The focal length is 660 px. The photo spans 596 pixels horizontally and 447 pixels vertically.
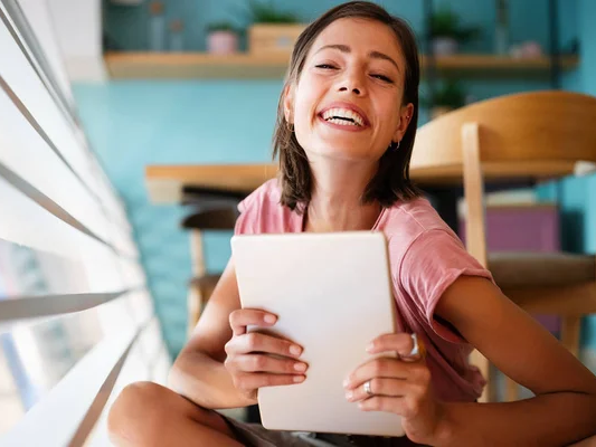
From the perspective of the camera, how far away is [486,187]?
2.13 meters

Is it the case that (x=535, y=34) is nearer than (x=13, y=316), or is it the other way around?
(x=13, y=316)

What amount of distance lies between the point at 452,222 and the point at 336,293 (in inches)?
60.2

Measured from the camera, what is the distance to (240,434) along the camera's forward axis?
0.89 metres

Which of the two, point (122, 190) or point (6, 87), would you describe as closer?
point (6, 87)

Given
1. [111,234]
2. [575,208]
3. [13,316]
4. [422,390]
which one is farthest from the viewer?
[575,208]

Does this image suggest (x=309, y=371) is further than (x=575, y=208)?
No

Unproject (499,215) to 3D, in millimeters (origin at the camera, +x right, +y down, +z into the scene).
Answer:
(1017, -42, 3346)

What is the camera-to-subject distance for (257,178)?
6.05 feet

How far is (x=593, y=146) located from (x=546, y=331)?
2.23ft

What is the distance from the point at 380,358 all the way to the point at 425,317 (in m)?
0.18

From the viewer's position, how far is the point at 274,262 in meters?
0.65

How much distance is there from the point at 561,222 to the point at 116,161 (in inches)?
94.9

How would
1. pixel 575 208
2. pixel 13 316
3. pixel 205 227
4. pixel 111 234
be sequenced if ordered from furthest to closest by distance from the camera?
1. pixel 575 208
2. pixel 205 227
3. pixel 111 234
4. pixel 13 316

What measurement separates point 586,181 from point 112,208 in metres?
2.32

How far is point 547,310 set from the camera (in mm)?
1331

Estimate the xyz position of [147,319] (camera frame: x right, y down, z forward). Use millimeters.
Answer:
(-493, 312, 2172)

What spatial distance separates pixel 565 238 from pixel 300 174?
2.83 m

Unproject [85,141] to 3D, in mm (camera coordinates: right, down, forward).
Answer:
(-470, -182, 1472)

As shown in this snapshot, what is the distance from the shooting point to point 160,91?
3.69m

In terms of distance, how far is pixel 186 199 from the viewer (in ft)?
7.44

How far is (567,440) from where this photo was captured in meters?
0.74

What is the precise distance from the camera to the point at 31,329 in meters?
0.78
